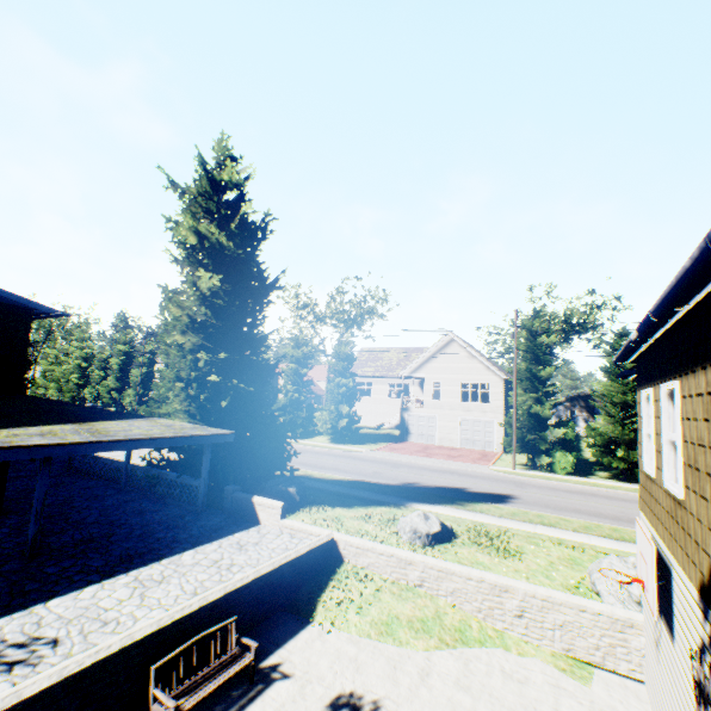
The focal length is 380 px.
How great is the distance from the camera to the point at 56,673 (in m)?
5.57

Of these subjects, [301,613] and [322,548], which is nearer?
[301,613]

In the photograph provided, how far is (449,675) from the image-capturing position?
7.91 m

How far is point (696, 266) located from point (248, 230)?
16319mm

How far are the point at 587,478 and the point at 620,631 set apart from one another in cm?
2064

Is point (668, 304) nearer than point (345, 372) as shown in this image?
Yes

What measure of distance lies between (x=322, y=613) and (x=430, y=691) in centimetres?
318

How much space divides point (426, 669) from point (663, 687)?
4.14 m

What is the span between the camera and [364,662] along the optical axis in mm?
8144

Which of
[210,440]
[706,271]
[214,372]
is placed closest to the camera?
[706,271]

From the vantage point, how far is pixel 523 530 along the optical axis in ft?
46.4

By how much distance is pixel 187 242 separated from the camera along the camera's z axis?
16.0m

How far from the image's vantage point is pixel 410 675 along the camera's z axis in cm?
784

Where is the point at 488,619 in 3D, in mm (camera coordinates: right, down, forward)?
(3305, 6574, 9519)

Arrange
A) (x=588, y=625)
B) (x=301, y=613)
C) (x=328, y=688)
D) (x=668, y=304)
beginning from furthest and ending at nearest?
1. (x=301, y=613)
2. (x=588, y=625)
3. (x=328, y=688)
4. (x=668, y=304)

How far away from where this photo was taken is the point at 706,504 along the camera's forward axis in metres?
4.23

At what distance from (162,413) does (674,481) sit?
57.2ft

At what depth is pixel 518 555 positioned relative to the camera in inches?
482

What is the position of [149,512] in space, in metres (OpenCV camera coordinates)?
(-7.46, 5.70, 13.87)

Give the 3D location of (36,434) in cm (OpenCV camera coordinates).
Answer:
(-825, 206, 988)

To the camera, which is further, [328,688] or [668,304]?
[328,688]

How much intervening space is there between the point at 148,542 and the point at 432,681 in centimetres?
844

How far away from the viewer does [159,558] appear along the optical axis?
10170mm
